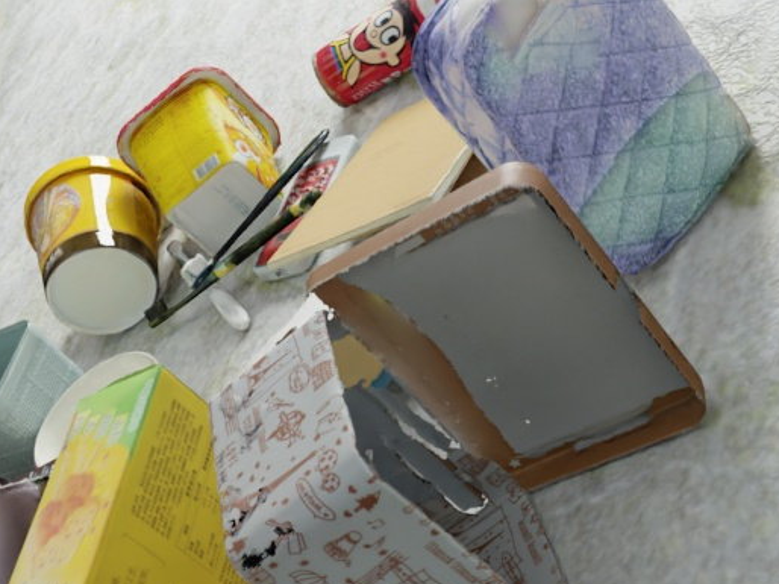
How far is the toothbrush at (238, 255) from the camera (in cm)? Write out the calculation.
Edges: (146, 321), (321, 196)
Actual size across the line of sight ≈ 16.5 cm
Size in the image = √((321 − 146)² + (321 − 196)²) = 215 px
Focal length ≈ 1390 px
Depth = focal length × actual size / size in the image = 1390 × 16.5 / 215 = 106.7 cm
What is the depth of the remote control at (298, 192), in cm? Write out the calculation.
Edges: (340, 134), (275, 281)
Actual size across the line of sight ≈ 12.4 cm
Size in the image = √((340 − 275)² + (281 − 134)²) = 161 px
Depth = focal length × actual size / size in the image = 1390 × 12.4 / 161 = 107.1 cm
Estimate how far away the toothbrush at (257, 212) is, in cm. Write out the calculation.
Edges: (328, 131), (192, 290)
Actual size across the line of sight ≈ 16.2 cm
Size in the image = √((328 − 192)² + (290 − 131)²) = 209 px
Depth = focal length × actual size / size in the image = 1390 × 16.2 / 209 = 107.7 cm
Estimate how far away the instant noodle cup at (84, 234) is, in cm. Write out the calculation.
Edges: (92, 155), (92, 335)
Actual size across the line of sight ≈ 15.2 cm
Size in the image = 335 − 155 = 180 px
Depth = focal length × actual size / size in the image = 1390 × 15.2 / 180 = 117.4 cm
